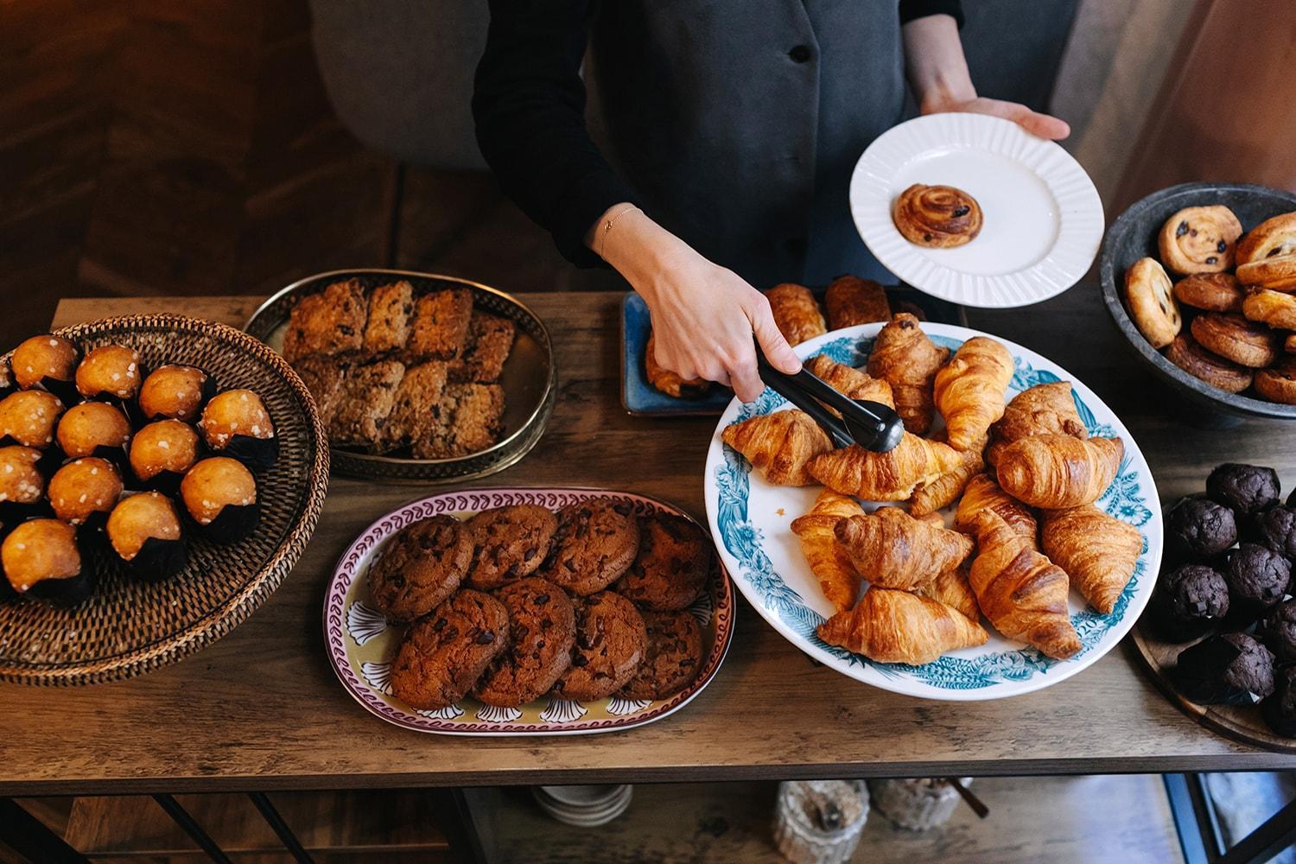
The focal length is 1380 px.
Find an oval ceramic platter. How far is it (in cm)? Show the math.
Location: (803, 600)
Edge pixels: (707, 511), (1153, 576)
Size in the image = √((1153 - 707)² + (576 - 511)²) = 451 px
Real size ≈ 33.2 cm
Depth = focal length · real size / size in the image = 1380 · 33.2 / 451 = 101.6 cm
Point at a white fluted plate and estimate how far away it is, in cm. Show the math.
Location: (1008, 200)
Edge pixels: (855, 168), (1096, 246)
Size in the image = √((1096 - 855)² + (246 - 168)²) = 253 px
Real size ≈ 22.5 cm
Depth = focal length · real size / size in the image = 1380 · 22.5 / 253 = 122.7 cm
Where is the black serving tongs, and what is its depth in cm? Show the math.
Location: (852, 411)
Edge pixels: (756, 365), (898, 441)
Size in the image = √((898 - 756)² + (441 - 365)²) = 161 px
Real size ≈ 12.0 cm
Depth = focal length · real size / size in the image = 1380 · 12.0 / 161 = 102.9 cm
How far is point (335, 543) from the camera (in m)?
1.139
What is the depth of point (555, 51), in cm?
116.4
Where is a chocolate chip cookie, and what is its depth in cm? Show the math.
Location: (530, 644)
Edge pixels: (507, 708), (552, 583)
Size in the image = √((552 - 507)² + (708 - 583)²) = 133 px
Real size ≈ 10.0 cm
Depth = focal length · real size / size in the image = 1380 · 10.0 / 133 = 103.8 cm
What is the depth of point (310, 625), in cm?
109.6
